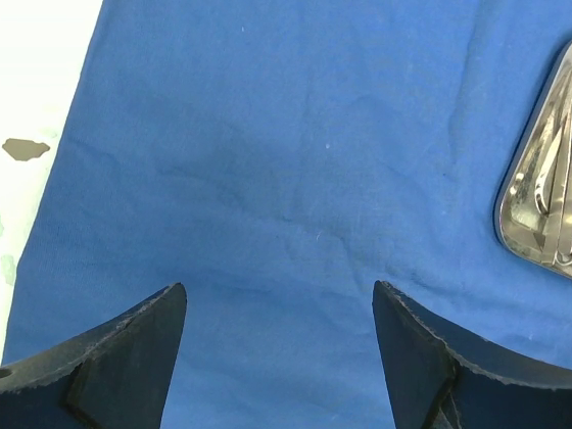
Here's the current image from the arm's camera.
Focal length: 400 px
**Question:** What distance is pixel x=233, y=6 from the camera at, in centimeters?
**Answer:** 20.9

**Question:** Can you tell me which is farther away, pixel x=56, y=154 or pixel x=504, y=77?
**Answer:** pixel x=504, y=77

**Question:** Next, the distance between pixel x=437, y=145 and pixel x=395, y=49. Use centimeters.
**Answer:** 6.5

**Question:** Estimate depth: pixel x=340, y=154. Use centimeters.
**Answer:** 23.6

